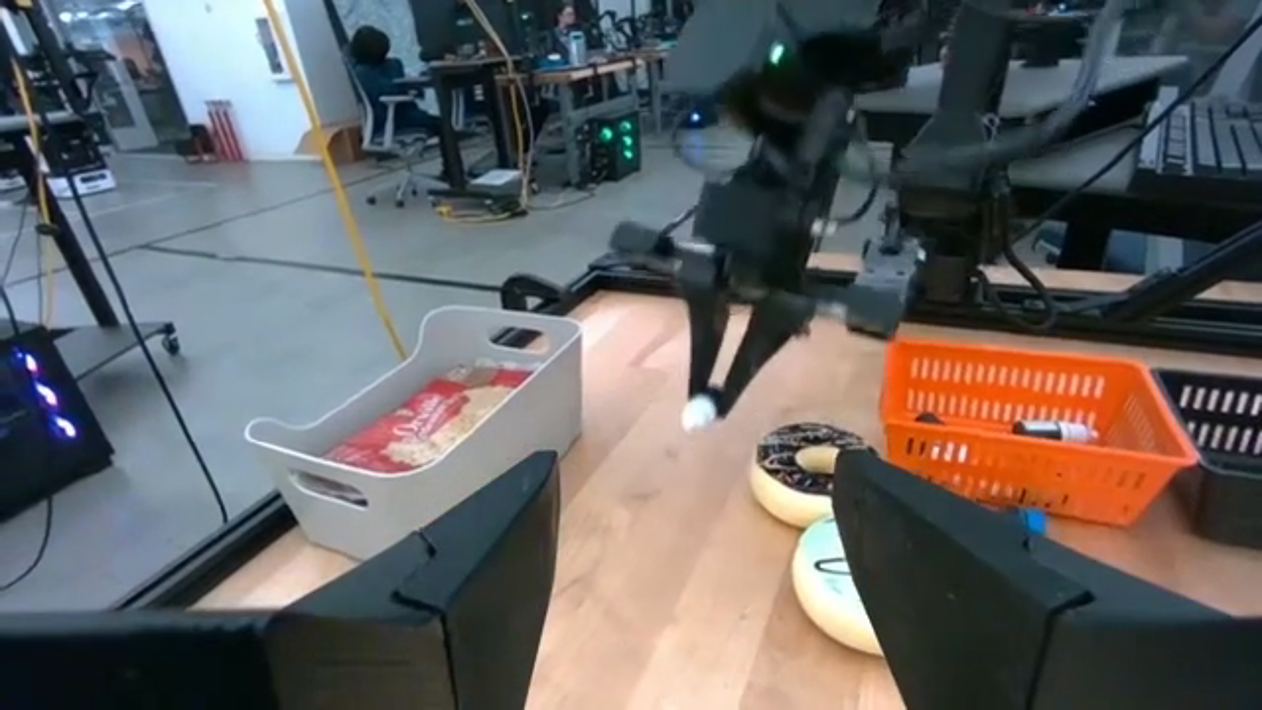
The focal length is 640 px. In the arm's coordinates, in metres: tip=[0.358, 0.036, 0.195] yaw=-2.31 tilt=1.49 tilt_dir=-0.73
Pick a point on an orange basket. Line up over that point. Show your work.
Orange basket: pixel (988, 387)
Spot straight below the gripper: below the image
Gap right in the image ≈ 0.225 m
Gap up in the image ≈ 0.302 m
Image right, in the arm's axes = (cos(yaw), sin(yaw)) = (cos(-2.31), sin(-2.31)) = (-0.674, -0.739)
Image up, in the arm's axes = (-sin(yaw), cos(yaw)) = (0.739, -0.674)
Move = gap right × image right + gap up × image up = 0.225 × (-0.674, -0.739) + 0.302 × (0.739, -0.674) = (0.072, -0.370) m
New position = tip + move = (0.358, 0.036) + (0.072, -0.370) = (0.430, -0.334) m
Distance to move = √(0.072² + (-0.370)²) = 0.377 m
Lined up already (within 0.02 m)? 0.377 ≥ 0.02, so no
